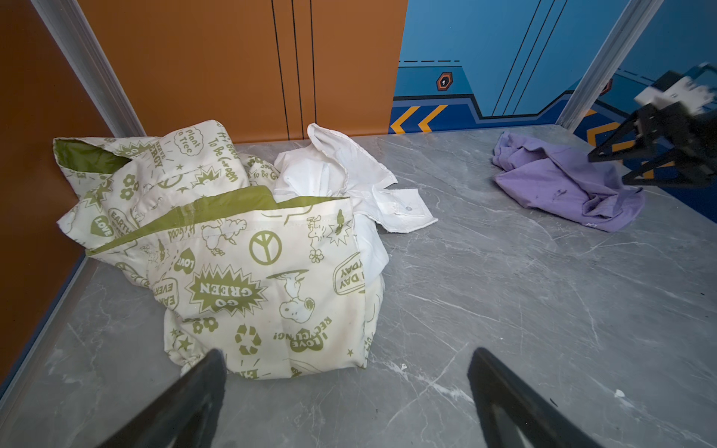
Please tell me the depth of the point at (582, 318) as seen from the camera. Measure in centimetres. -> 34.7 cm
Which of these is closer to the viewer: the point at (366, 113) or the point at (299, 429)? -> the point at (299, 429)
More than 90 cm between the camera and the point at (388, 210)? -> no
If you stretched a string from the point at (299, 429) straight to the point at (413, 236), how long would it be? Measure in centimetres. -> 29.6 cm
